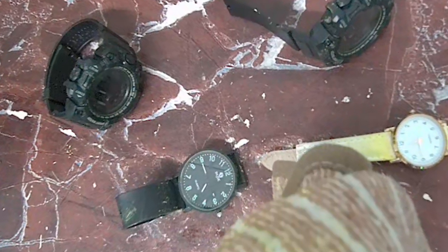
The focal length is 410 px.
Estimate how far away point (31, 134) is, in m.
0.33
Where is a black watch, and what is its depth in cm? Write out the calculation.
Pixel: (211, 176)
Edge pixels: (117, 204), (244, 172)
Size in the image = √((244 - 117)² + (204 - 172)²) = 131 px
Physical size ≈ 8.4 cm
Distance = focal length × physical size / size in the image = 410 × 8.4 / 131 = 26.3 cm
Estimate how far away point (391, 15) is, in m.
0.28
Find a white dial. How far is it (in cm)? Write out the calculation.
Pixel: (421, 136)
Edge pixels: (395, 141), (447, 141)
Size in the image = 447 - 395 = 52 px
Physical size ≈ 3.1 cm
Distance = focal length × physical size / size in the image = 410 × 3.1 / 52 = 24.4 cm
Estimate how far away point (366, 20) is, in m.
0.25
